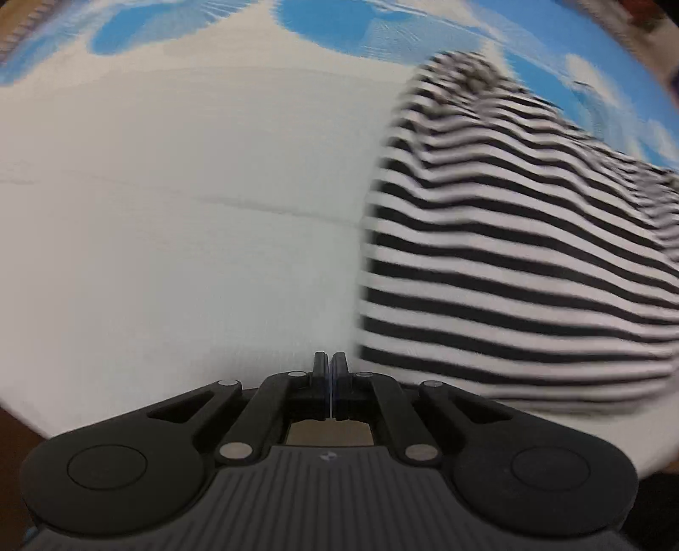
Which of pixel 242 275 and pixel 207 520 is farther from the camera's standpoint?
pixel 242 275

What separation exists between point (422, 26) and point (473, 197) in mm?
304

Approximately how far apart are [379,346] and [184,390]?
0.123m

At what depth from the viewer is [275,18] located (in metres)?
0.272

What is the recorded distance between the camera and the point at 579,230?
15.5 centimetres

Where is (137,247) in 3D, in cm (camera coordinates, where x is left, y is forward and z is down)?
(13.7, 19.2, -2.6)

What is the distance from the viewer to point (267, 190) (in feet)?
0.693

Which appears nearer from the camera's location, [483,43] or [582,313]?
[582,313]

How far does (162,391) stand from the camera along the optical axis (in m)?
0.171

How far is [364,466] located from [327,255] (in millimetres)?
158

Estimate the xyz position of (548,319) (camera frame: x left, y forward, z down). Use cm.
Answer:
(-12.8, 15.4, 2.1)

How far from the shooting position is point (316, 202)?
0.212 metres

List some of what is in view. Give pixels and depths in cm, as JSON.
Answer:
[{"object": "bed cover", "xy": [169, 211], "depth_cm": 20.1}, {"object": "black-and-white striped garment", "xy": [509, 263], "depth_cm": 16.5}]

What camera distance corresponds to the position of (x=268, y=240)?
0.663 feet

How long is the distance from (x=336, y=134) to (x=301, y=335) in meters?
0.157

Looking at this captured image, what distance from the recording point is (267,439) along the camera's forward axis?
0.067 metres

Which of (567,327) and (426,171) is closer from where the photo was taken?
(567,327)

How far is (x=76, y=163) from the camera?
0.669 ft
